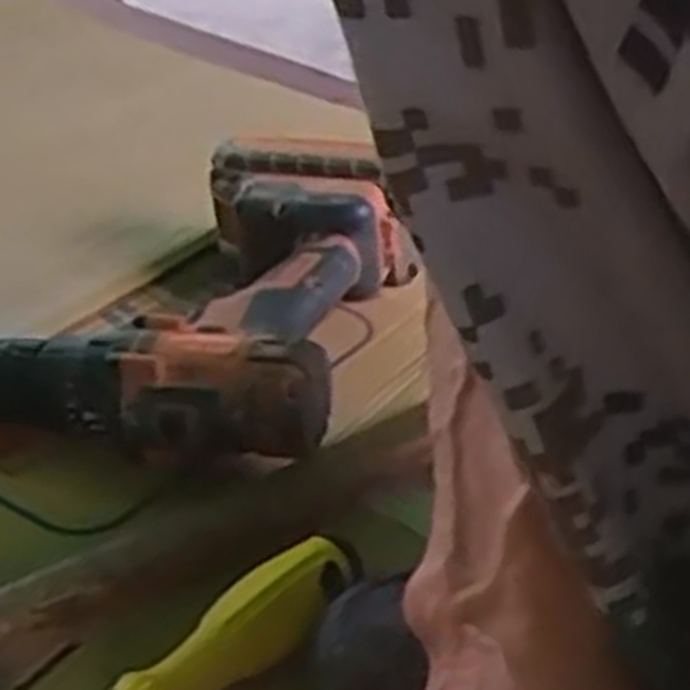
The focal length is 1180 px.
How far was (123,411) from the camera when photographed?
0.527 meters

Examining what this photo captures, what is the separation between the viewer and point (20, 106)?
35.31 inches

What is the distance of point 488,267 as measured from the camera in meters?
0.237

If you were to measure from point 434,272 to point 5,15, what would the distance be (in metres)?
0.870

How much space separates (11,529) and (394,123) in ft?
1.176

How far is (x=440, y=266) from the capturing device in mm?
235

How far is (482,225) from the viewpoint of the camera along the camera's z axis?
23.4cm

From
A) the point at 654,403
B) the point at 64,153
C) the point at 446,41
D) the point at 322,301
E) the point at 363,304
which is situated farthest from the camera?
the point at 64,153

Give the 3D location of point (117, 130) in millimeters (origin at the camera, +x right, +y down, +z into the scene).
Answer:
(-163, -153, 909)

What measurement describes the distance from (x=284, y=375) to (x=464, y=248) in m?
0.283

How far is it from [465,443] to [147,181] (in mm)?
668

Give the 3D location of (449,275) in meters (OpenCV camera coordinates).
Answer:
(0.021, -0.013, 0.236)

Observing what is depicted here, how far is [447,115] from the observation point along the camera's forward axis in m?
0.217

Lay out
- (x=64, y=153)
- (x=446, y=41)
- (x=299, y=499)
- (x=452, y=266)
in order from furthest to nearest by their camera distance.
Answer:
(x=64, y=153)
(x=299, y=499)
(x=452, y=266)
(x=446, y=41)

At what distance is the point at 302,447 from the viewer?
0.523 m

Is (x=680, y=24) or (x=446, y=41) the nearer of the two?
(x=680, y=24)

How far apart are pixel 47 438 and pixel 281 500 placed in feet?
0.368

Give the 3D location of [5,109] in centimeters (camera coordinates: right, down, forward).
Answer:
(-23.8, -16.4, 89.7)

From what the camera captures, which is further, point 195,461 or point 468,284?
point 195,461

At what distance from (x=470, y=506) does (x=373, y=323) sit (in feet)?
1.235

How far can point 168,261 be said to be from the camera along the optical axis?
70.1 cm

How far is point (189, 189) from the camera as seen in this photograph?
973mm

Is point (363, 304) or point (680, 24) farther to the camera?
point (363, 304)
